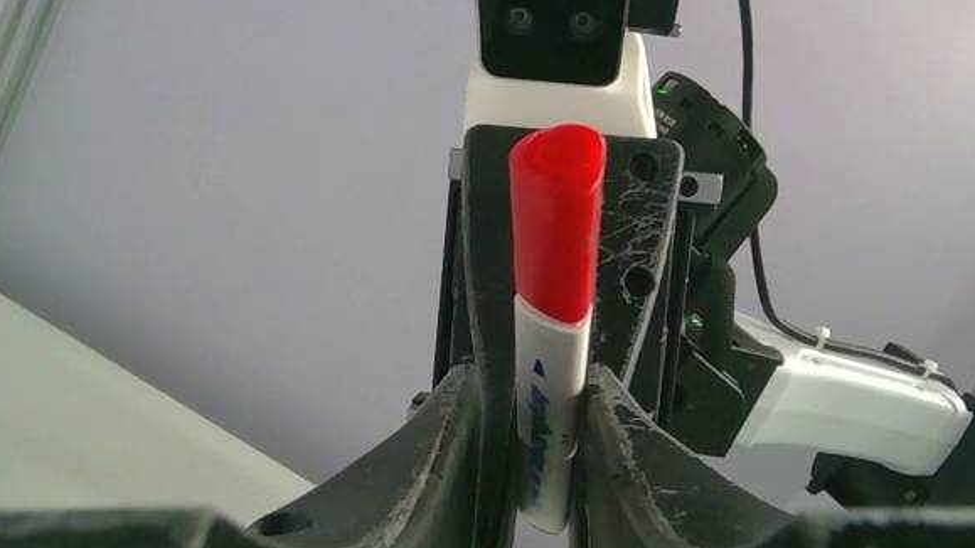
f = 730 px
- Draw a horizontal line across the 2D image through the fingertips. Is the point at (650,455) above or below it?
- Below
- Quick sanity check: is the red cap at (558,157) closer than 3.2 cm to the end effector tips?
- No
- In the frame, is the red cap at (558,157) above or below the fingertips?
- Above
